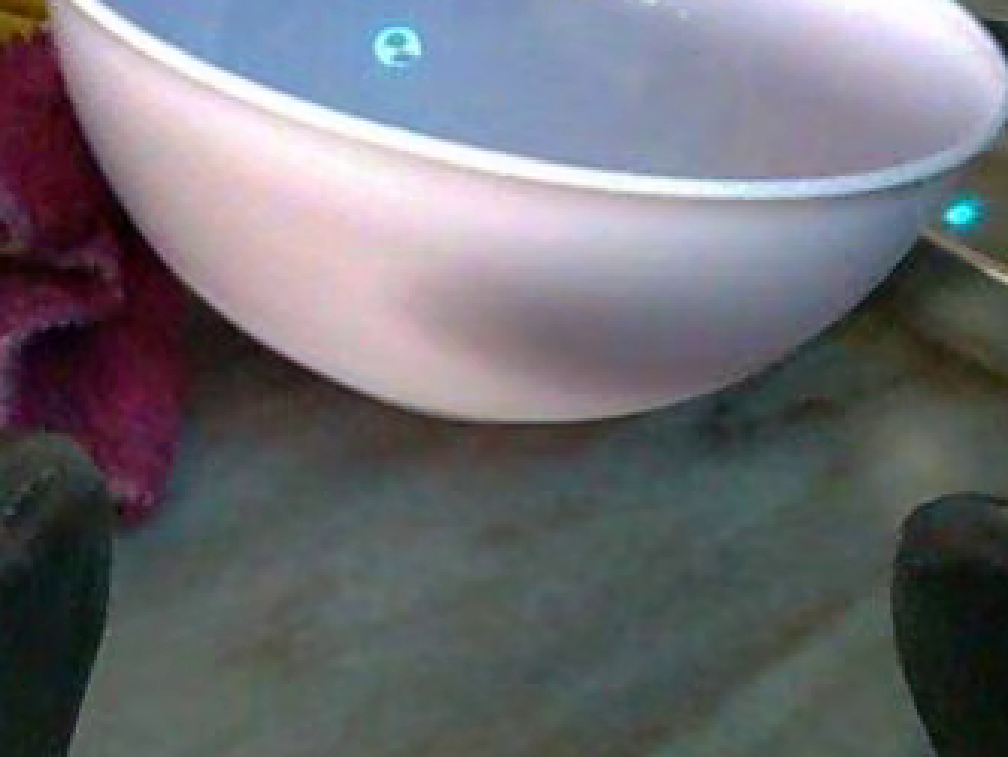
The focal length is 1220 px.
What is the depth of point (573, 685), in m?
0.154
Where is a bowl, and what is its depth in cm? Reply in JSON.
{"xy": [513, 125], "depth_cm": 23.1}
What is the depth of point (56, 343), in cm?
16.8
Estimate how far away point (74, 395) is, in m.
0.165
